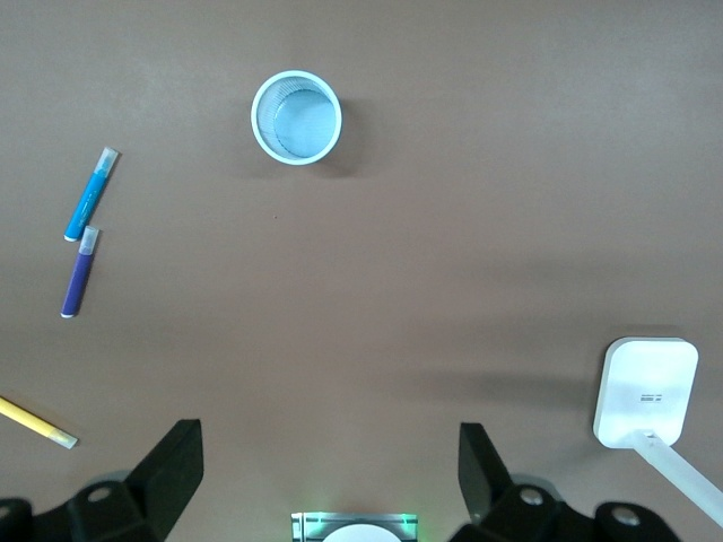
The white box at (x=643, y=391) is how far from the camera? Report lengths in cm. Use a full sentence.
The camera sees the white box at (x=643, y=391) at a depth of 60.0 cm.
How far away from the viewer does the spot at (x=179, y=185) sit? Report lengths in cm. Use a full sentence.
The distance between the lens and the spot at (x=179, y=185) is 55.0 cm.
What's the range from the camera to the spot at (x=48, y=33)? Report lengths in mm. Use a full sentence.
The spot at (x=48, y=33) sits 506 mm from the camera.
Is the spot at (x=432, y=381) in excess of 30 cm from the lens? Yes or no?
yes
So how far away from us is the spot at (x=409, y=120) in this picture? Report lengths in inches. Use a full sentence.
The spot at (x=409, y=120) is at a depth of 20.8 in.
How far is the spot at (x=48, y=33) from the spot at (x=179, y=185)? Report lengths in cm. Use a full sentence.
From the spot at (x=48, y=33) to the spot at (x=179, y=185) it is 22.1 cm.
